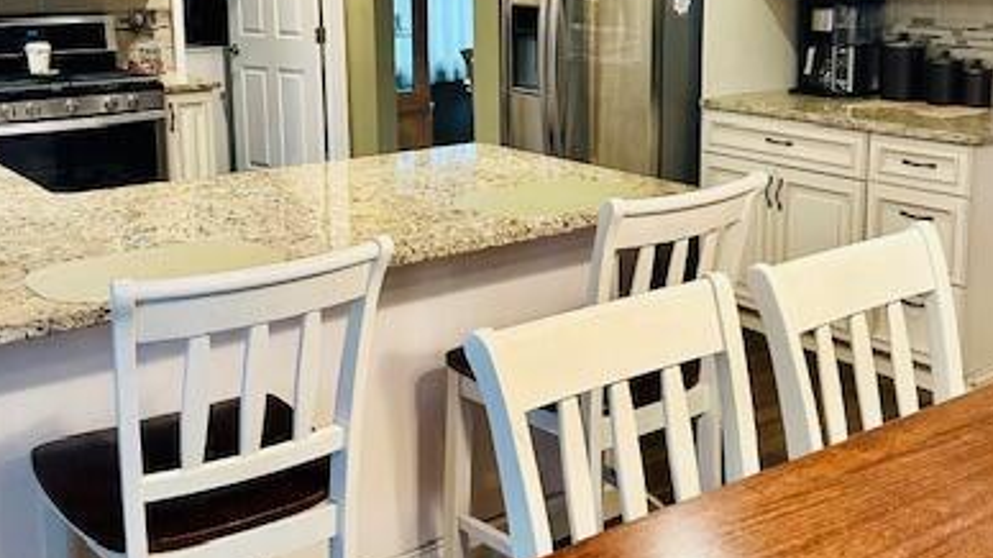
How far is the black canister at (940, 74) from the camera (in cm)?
411.3
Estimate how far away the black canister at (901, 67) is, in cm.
423.4
